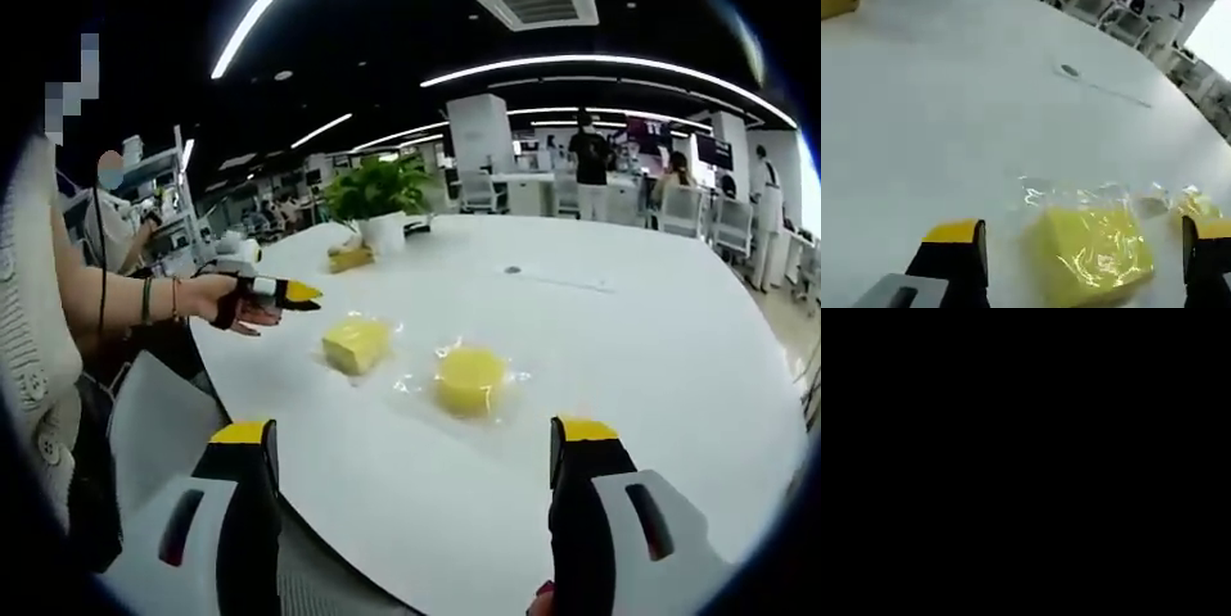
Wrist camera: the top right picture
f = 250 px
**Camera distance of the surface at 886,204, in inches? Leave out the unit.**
6.6

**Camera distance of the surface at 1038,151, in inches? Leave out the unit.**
11.2

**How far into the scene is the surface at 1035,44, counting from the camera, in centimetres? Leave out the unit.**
51.1

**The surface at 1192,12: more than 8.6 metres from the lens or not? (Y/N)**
N

